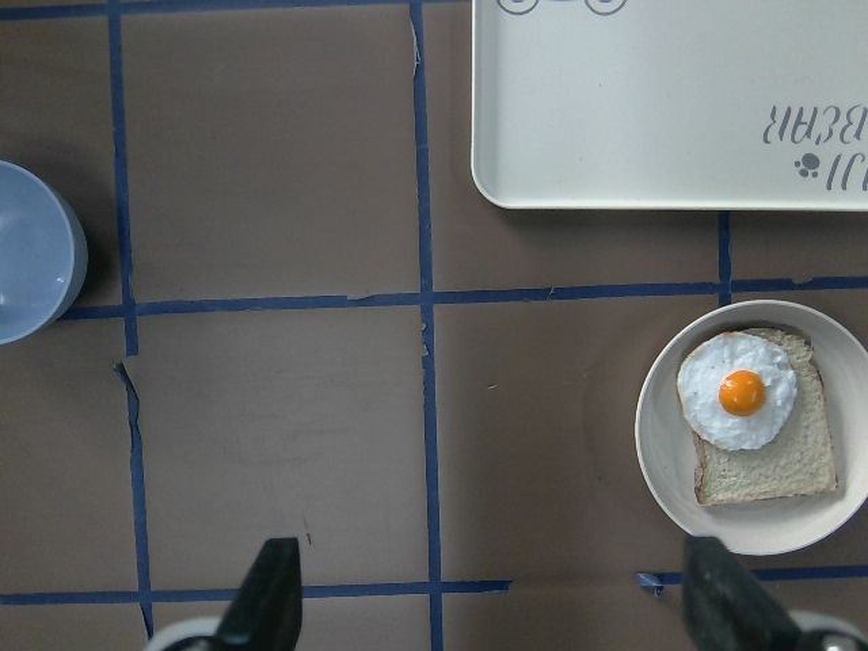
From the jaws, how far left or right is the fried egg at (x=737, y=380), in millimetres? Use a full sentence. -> For the fingers to line up with the fried egg at (x=737, y=380), the hand should shift 215 mm right.
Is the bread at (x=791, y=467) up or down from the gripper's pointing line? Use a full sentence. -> In the gripper frame, the vertical direction toward the bread at (x=791, y=467) is down.
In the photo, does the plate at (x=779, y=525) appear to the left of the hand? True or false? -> false
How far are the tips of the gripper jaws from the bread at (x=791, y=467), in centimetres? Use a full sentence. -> The bread at (x=791, y=467) sits 43.1 cm from the gripper's fingertips.
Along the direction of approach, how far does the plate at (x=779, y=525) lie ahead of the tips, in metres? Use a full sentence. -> Counting only the direction the gripper points, the plate at (x=779, y=525) is ahead of the jaw tips by 0.330 m.
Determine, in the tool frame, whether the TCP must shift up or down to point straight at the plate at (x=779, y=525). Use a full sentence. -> In gripper coordinates, pointing straight at the plate at (x=779, y=525) requires the gripper to move down.
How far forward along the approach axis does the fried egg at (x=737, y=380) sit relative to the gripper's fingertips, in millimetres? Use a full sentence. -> Looking down the gripper's axis, the fingertips are behind the fried egg at (x=737, y=380) by 316 mm.
